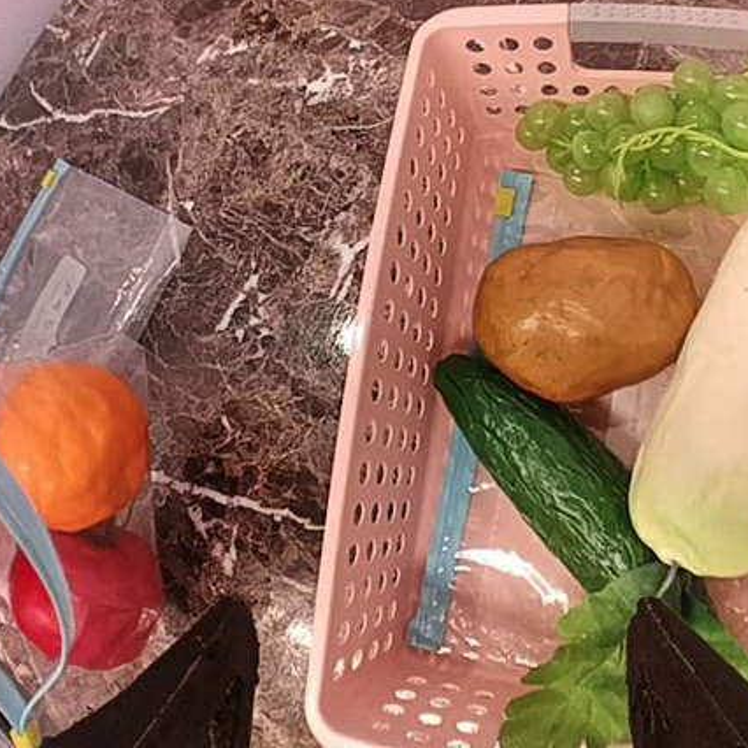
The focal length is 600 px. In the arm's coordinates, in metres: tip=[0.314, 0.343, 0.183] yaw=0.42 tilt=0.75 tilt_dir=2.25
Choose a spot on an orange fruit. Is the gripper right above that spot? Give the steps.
Orange fruit: at (72, 424)
Spot straight below the gripper: (534, 548)
Gap right in the image ≈ -0.160 m
Gap up in the image ≈ 0.045 m
Image right, in the arm's axes = (cos(yaw), sin(yaw)) = (cos(0.42), sin(0.42)) = (0.913, 0.408)
Image up, in the arm's axes = (-sin(yaw), cos(yaw)) = (-0.408, 0.913)
Move = gap right × image right + gap up × image up = -0.160 × (0.913, 0.408) + 0.045 × (-0.408, 0.913) = (-0.164, -0.024) m
Goal = tip + move = (0.314, 0.343) + (-0.164, -0.024) = (0.150, 0.319) m
Distance to move = √((-0.164)² + (-0.024)²) = 0.166 m
Lined up (within 0.02 m)? 0.166 ≥ 0.02, so no
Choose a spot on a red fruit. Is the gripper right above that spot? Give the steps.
Red fruit: at (115, 582)
Spot straight below the gripper: (534, 548)
Gap right in the image ≈ -0.163 m
Gap up in the image ≈ -0.019 m
Image right, in the arm's axes = (cos(yaw), sin(yaw)) = (cos(0.42), sin(0.42)) = (0.913, 0.408)
Image up, in the arm's axes = (-sin(yaw), cos(yaw)) = (-0.408, 0.913)
Move = gap right × image right + gap up × image up = -0.163 × (0.913, 0.408) + (-0.019) × (-0.408, 0.913) = (-0.141, -0.084) m
Goal = tip + move = (0.314, 0.343) + (-0.141, -0.084) = (0.173, 0.259) m
Distance to move = √((-0.141)² + (-0.084)²) = 0.164 m
Lined up (within 0.02 m)? 0.164 ≥ 0.02, so no
